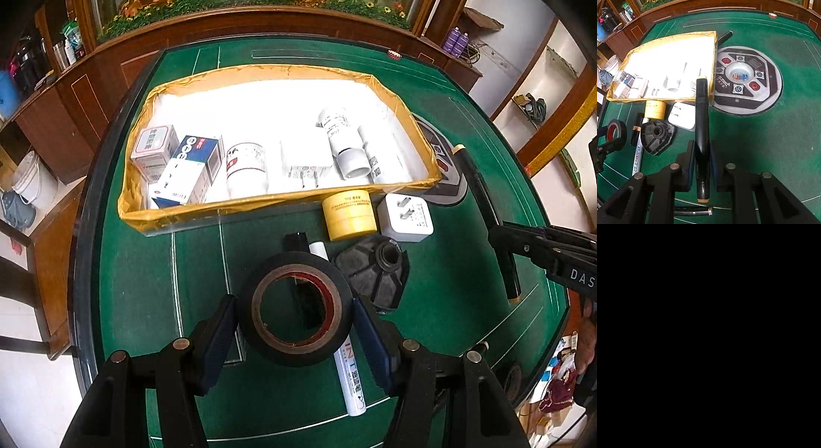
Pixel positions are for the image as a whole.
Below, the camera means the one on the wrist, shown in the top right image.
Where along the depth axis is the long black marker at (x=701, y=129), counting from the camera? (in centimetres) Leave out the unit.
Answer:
11.8
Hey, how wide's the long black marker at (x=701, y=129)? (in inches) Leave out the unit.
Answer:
0.6
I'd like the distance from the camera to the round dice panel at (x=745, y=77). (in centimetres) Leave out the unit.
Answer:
22.4
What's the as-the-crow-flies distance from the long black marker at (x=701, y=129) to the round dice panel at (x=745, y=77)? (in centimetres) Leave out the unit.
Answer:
16.4
